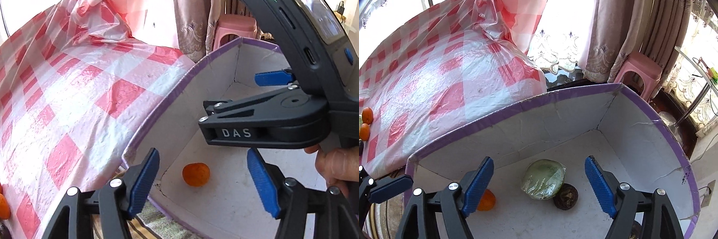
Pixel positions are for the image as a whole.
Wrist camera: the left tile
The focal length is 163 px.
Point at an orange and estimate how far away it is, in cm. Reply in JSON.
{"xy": [196, 174], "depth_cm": 20.9}
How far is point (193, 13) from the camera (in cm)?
90.9
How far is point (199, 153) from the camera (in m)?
0.258
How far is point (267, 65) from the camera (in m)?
0.310
